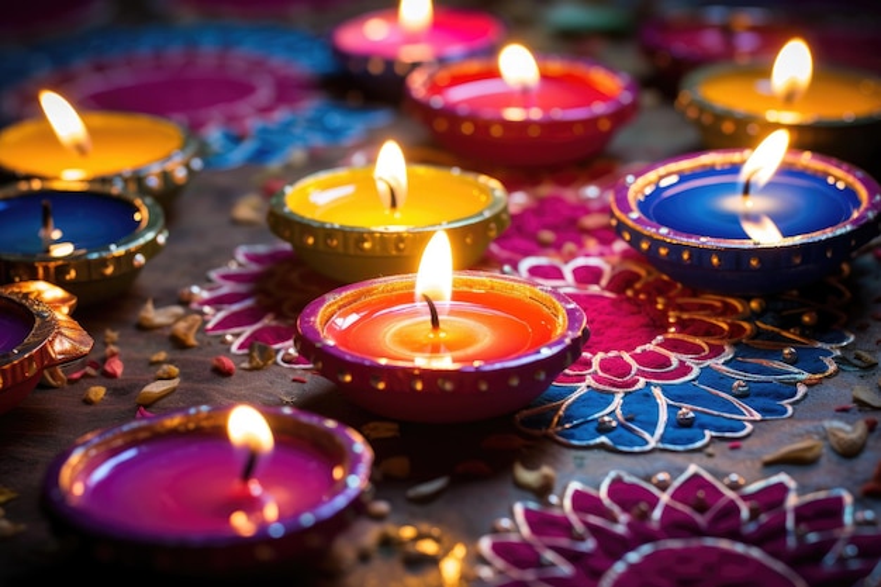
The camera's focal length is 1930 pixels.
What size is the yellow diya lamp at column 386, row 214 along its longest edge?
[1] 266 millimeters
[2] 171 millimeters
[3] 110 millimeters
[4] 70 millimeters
4

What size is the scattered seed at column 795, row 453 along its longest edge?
15 millimeters

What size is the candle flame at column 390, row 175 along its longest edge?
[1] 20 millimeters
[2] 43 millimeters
1

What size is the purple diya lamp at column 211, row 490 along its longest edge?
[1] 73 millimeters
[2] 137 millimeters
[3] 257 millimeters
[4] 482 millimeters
1

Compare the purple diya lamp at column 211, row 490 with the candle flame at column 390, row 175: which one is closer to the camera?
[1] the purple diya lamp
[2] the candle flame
1

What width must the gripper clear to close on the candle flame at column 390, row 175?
9 millimeters

